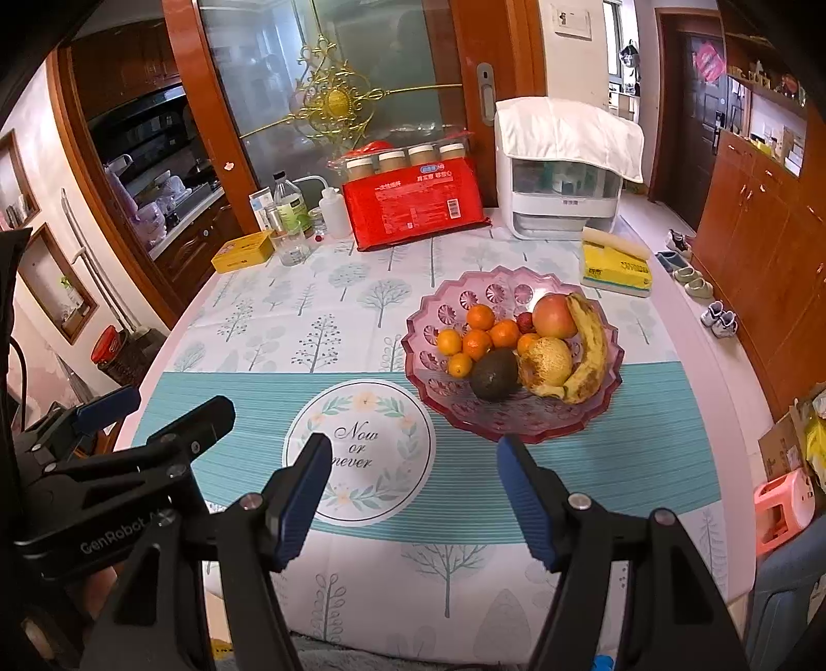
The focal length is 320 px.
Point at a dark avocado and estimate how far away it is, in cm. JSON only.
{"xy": [494, 376], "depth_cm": 35.8}
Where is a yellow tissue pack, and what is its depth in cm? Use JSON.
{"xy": [251, 250], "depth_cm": 70.6}
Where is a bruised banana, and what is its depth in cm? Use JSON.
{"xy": [583, 383], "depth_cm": 30.6}
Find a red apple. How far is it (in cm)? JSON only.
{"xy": [552, 315], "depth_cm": 36.8}
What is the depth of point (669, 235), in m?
1.656
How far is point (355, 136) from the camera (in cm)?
63.6
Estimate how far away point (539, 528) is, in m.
0.073
